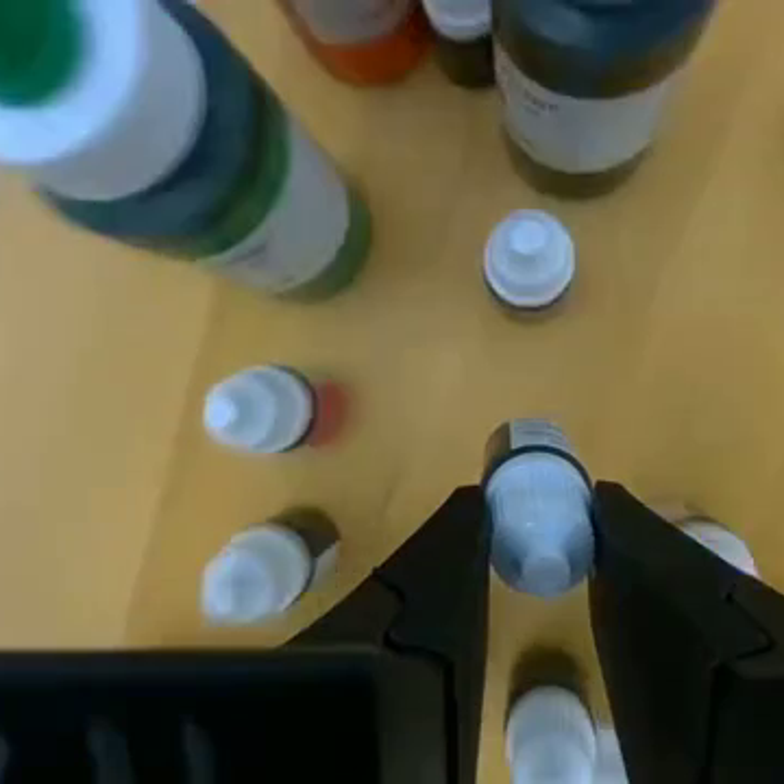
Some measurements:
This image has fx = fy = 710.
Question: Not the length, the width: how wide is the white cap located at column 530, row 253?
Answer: approximately 1.6 cm

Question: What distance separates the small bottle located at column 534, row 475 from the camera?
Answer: approximately 10.0 cm

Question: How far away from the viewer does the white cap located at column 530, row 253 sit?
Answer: approximately 12.4 cm

